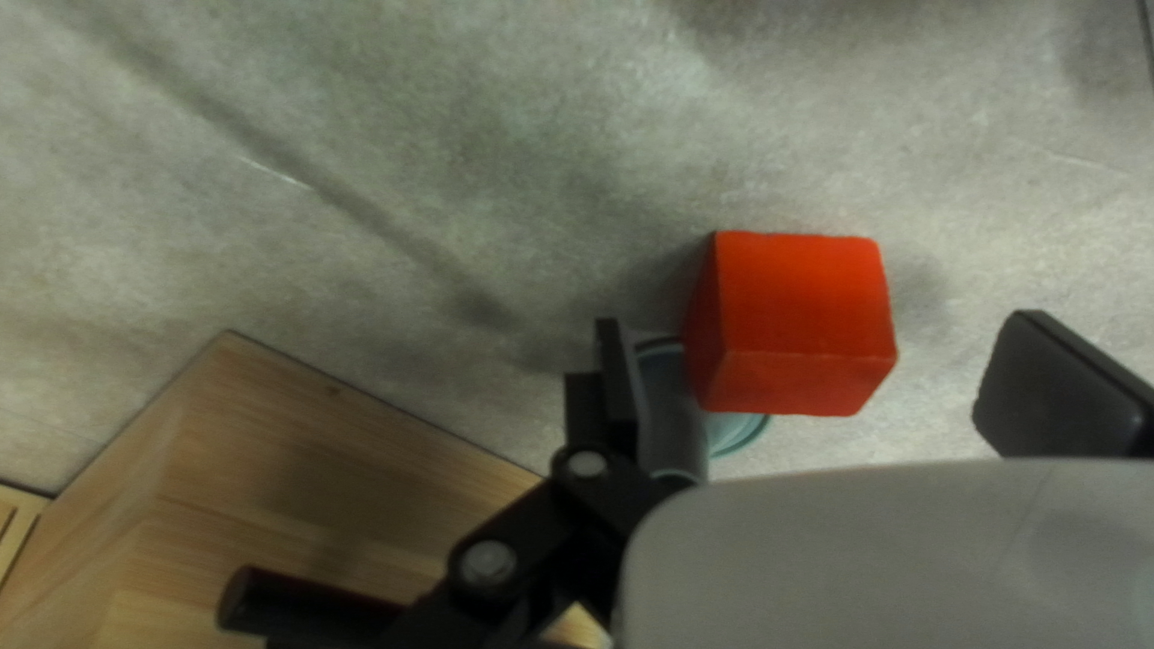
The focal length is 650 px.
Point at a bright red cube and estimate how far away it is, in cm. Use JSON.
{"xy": [799, 319], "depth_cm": 14.5}
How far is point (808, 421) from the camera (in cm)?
22.1
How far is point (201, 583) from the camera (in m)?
0.150
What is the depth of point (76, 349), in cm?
19.6
